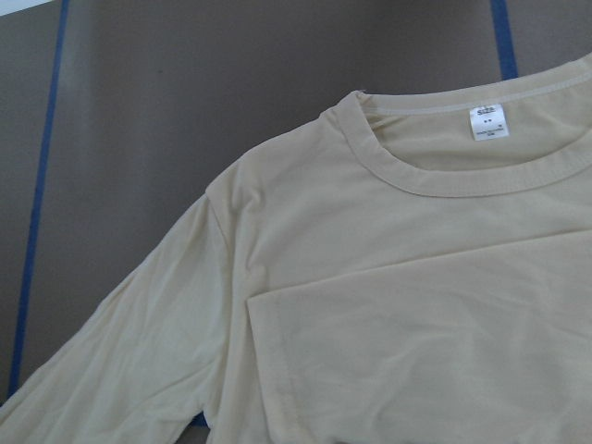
I'm wondering whether the small white neck label at (x=487, y=119) is less wide than 0.85 cm.

no

